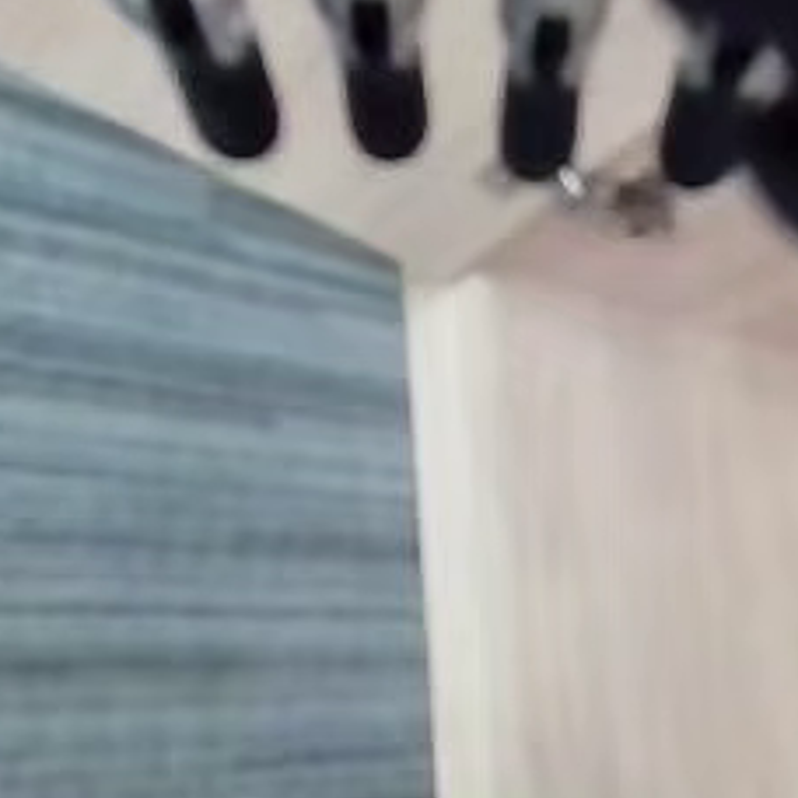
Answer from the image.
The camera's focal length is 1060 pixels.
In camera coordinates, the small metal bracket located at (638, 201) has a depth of 20.4 inches.
